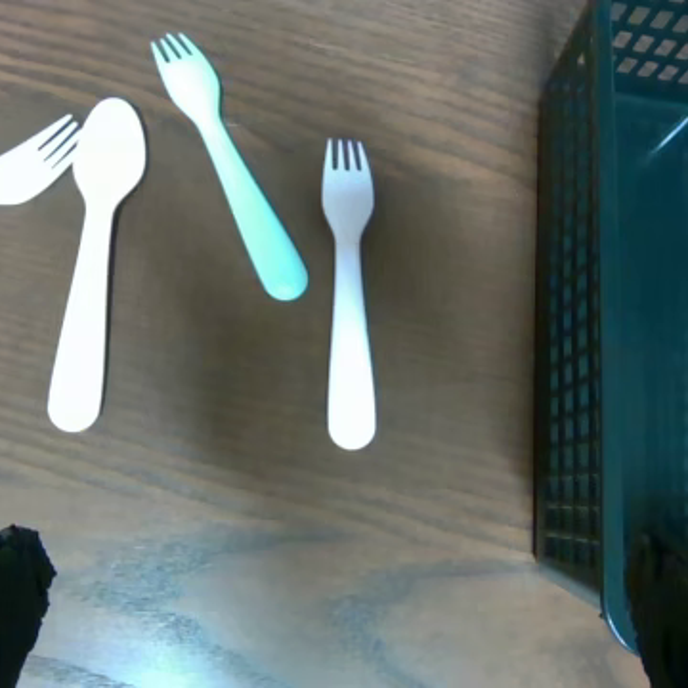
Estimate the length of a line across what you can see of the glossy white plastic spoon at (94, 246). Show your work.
Physical size ≈ 16.6 cm
Endpoints: (61, 428), (121, 99)
Apparent size = √((121 − 61)² + (428 − 99)²) = 334 px
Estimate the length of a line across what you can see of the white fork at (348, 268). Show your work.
Physical size ≈ 15.8 cm
Endpoints: (347, 142), (350, 449)
Apparent size = √((350 − 347)² + (449 − 142)²) = 307 px
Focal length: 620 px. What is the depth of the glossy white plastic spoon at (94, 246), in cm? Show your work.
Distance = focal length × physical size / apparent size = 620 × 16.6 / 334 = 30.8 cm
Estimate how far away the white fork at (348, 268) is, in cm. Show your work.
Distance = focal length × physical size / apparent size = 620 × 15.8 / 307 = 31.9 cm
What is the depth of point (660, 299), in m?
0.32
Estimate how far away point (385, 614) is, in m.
0.27
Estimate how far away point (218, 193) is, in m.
0.31
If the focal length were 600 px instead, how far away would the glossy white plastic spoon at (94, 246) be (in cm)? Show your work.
Distance = focal length × physical size / apparent size = 600 × 16.6 / 334 = 29.8 cm
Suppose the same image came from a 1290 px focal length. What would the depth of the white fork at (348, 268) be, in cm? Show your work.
Distance = focal length × physical size / apparent size = 1290 × 15.8 / 307 = 66.4 cm
